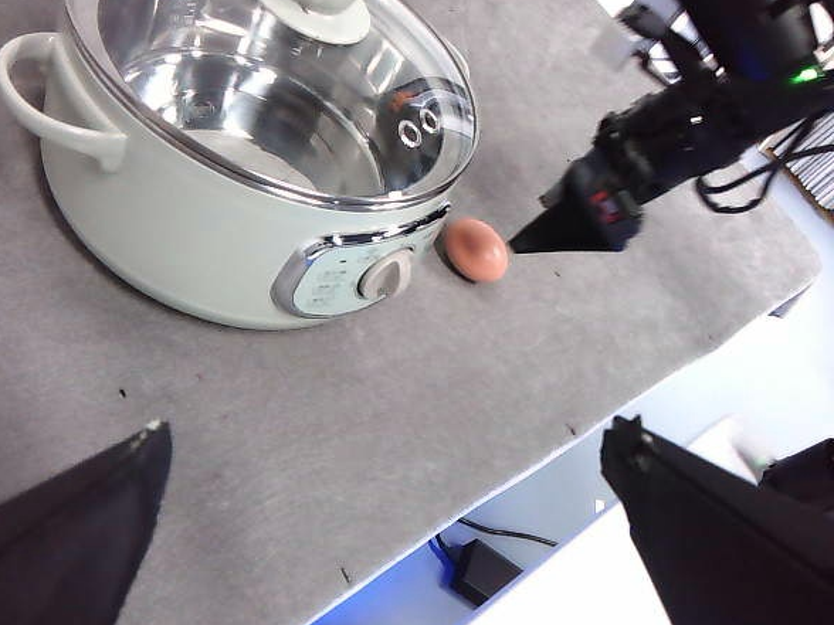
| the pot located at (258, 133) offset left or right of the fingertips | Left: 10.0 cm. |
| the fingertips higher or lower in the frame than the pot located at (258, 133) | Lower. |
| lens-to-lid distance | 47.4 cm. |
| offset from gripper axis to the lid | Left: 5.5 cm / up: 5.7 cm. |
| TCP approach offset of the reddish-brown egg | 39.3 cm. |
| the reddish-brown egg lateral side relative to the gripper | Right. |
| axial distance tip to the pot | 39.0 cm. |
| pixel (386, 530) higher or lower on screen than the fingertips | Lower. |
